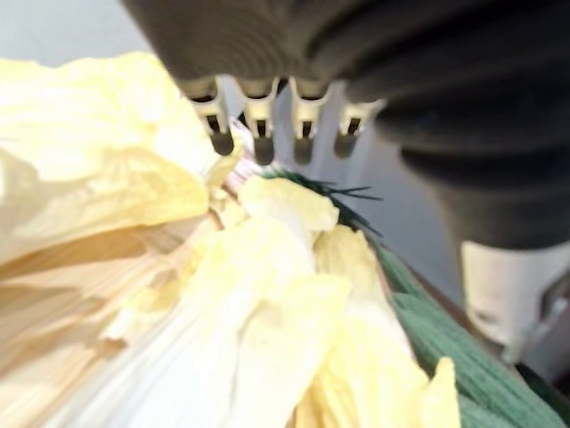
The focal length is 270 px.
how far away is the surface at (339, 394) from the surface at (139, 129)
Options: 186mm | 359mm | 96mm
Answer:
186mm
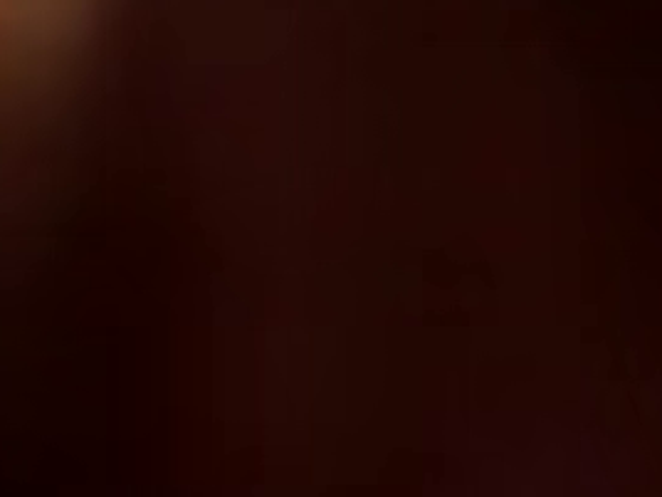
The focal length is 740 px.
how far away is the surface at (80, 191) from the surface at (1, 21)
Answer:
10mm
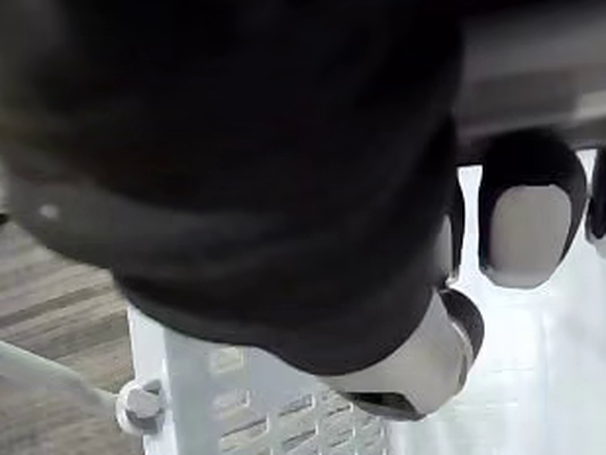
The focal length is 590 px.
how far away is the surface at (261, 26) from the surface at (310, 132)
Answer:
9mm
